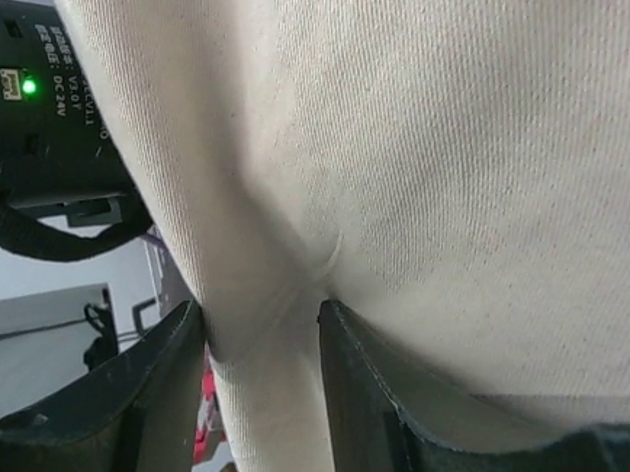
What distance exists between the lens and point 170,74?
119mm

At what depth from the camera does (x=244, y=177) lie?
131 mm

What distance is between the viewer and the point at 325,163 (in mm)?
119

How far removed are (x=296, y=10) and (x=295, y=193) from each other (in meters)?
0.038

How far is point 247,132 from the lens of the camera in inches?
5.00

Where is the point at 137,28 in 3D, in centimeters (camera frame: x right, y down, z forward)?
(-3.6, -4.2, 11.4)

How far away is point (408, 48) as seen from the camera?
0.102m

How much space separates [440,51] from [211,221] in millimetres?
61

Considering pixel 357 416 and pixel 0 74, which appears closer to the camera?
pixel 357 416

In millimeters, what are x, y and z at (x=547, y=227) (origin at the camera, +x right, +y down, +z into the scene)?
(41, -2, 105)

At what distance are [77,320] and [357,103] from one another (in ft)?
8.084

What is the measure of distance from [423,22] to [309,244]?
56 millimetres

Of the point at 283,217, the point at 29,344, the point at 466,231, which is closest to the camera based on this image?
the point at 466,231

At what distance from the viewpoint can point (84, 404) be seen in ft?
0.248

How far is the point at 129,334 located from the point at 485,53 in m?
2.271

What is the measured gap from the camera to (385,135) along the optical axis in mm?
109

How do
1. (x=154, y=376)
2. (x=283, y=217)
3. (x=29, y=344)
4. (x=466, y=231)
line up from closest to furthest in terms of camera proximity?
(x=154, y=376), (x=466, y=231), (x=283, y=217), (x=29, y=344)

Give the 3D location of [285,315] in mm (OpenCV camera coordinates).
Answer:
(-8, 21, 147)

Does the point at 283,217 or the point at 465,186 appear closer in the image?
the point at 465,186

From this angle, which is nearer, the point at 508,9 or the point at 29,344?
the point at 508,9

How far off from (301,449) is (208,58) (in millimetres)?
106

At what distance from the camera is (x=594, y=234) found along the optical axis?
0.103m

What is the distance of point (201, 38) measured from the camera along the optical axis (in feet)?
0.394
